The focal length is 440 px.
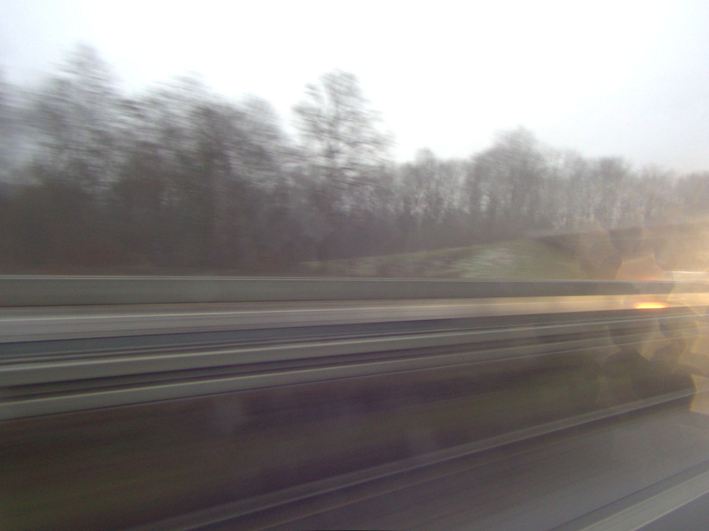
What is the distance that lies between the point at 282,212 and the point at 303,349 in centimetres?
4343

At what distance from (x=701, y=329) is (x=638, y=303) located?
7.76 ft

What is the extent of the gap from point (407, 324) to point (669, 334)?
536 centimetres

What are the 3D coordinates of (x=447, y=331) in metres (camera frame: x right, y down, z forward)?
(0.97, 0.66, 4.53)

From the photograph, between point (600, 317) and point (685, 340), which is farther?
point (685, 340)

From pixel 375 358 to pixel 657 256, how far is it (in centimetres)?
4559

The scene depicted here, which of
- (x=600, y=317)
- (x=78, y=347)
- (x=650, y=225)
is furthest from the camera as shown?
(x=650, y=225)

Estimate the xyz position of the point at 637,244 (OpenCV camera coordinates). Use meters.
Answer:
(26.54, -1.91, 40.98)

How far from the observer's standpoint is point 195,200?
3173 centimetres

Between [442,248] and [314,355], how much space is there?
58.5 meters

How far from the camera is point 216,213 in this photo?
32039 mm

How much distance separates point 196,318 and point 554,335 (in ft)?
13.8

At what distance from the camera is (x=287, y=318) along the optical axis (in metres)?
4.20

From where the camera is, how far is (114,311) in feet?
10.2

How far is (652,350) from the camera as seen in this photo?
7.11 meters

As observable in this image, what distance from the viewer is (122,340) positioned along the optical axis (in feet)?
12.0

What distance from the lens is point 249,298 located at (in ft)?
11.6

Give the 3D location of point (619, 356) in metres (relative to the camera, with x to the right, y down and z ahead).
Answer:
(4.02, 1.33, 6.62)

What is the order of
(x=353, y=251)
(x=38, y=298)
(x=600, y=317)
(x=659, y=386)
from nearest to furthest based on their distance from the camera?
(x=38, y=298) → (x=659, y=386) → (x=600, y=317) → (x=353, y=251)

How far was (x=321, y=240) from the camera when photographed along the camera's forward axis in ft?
180

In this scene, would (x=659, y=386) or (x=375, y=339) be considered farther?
(x=659, y=386)

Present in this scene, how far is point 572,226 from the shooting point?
152 ft

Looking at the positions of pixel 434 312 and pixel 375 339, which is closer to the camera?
pixel 375 339
